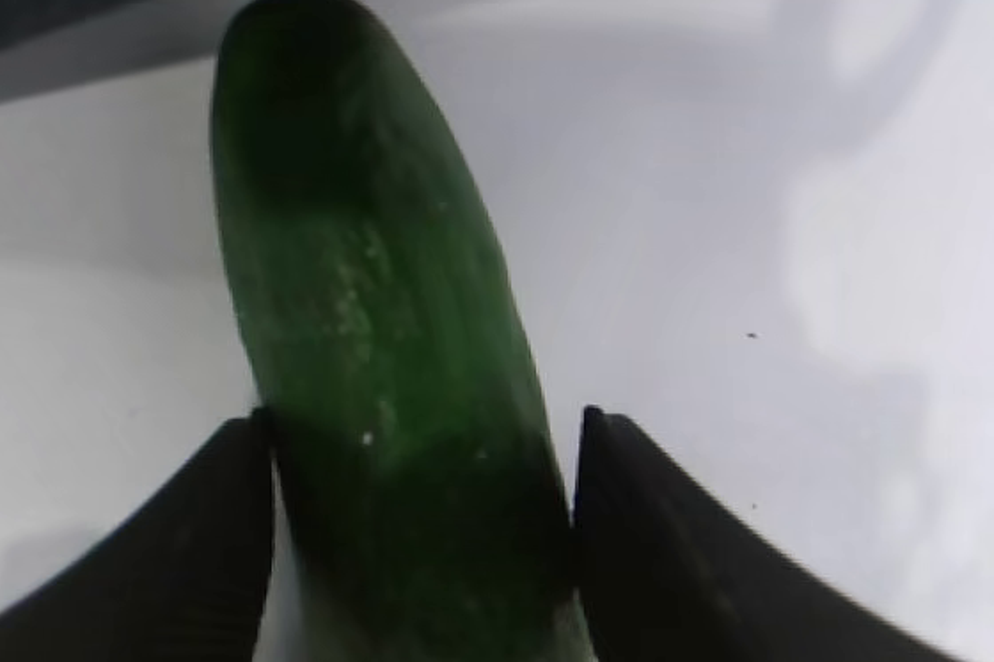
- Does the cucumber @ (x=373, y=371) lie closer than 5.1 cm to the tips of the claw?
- Yep
